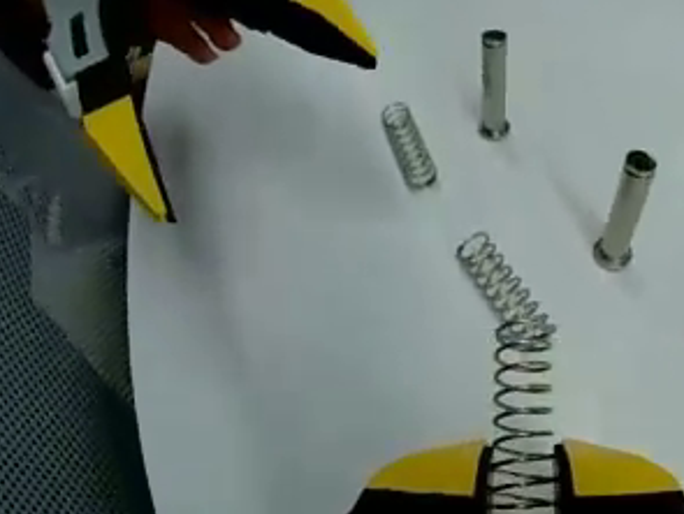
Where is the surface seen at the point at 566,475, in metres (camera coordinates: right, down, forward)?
(0.043, 0.047, 0.087)

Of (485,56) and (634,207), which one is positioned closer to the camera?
(634,207)

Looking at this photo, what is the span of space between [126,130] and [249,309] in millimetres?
94

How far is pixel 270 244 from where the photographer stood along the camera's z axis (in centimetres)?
23.5

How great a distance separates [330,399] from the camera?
7.26 inches

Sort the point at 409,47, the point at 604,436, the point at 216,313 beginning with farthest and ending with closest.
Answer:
1. the point at 409,47
2. the point at 216,313
3. the point at 604,436

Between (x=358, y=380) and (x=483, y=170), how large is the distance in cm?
11.8

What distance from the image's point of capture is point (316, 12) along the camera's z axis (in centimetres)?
18.6

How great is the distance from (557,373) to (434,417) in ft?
0.159

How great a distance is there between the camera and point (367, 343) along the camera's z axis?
0.193m

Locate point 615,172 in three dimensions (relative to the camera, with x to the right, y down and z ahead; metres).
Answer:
(0.131, -0.042, 0.209)

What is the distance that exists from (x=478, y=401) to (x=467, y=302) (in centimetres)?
4.2

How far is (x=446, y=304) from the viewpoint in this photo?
194 millimetres

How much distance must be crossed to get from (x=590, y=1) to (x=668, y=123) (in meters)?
0.152

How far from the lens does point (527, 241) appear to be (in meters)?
0.200

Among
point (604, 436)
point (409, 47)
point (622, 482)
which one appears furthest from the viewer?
point (409, 47)

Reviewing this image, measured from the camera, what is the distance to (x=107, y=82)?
0.538 feet

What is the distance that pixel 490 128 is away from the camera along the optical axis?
23.5 cm

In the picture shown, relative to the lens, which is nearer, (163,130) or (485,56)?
(485,56)

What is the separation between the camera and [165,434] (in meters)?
0.195

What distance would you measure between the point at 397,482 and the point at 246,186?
201 millimetres

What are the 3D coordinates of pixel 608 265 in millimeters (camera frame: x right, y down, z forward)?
(109, 4, 181)

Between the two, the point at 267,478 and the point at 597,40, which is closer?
the point at 267,478
